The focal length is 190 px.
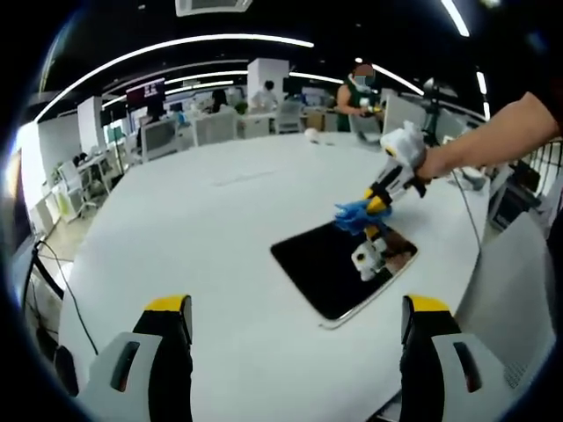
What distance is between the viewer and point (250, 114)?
111.47 inches

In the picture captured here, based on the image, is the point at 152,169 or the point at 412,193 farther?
the point at 152,169

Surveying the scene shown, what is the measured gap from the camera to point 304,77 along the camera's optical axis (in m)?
4.656

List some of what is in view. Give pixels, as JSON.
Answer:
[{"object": "mirror", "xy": [339, 268]}]

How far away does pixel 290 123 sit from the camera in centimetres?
284.6

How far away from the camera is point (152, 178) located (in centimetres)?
57.9

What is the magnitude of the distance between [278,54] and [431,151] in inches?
236.27

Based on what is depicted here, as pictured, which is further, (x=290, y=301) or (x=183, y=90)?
(x=183, y=90)

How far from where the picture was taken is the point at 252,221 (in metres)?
0.362

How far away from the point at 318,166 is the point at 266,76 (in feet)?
18.024

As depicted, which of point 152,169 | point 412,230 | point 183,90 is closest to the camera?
point 412,230

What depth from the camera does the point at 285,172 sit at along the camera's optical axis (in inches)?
22.67

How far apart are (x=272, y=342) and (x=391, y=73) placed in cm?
669.1

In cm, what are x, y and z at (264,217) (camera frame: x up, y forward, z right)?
(-0.5, 37.2, -5.7)

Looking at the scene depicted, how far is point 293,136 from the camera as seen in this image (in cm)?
109.2

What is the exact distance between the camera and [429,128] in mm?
1551

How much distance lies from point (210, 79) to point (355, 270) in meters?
6.660

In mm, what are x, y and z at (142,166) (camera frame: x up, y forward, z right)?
(259, 733, -804)
